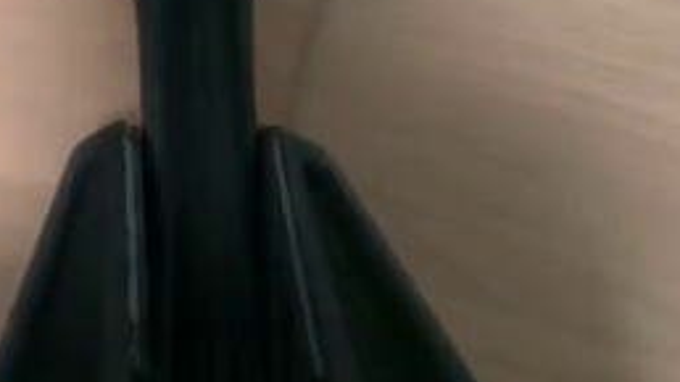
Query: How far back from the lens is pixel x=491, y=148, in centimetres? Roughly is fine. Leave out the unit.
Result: 15
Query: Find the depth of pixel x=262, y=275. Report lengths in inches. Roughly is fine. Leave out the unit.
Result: 4
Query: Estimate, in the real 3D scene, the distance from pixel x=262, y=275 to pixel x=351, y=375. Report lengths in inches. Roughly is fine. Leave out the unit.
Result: 1
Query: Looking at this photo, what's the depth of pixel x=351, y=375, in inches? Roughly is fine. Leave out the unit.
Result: 3
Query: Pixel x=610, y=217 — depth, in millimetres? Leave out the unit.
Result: 145
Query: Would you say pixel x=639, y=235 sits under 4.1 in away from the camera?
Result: No.
